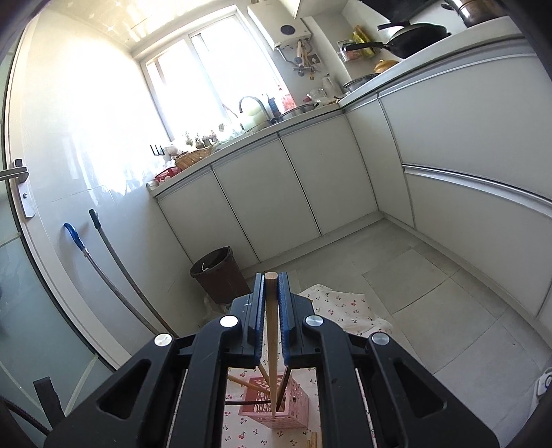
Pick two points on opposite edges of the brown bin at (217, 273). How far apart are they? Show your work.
True span ≈ 22.0 cm
Opposite edges: (201, 286), (239, 268)
Apparent span = √((239 - 201)² + (286 - 268)²) = 42 px
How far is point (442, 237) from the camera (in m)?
0.651
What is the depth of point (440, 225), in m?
0.643
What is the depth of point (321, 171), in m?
1.134
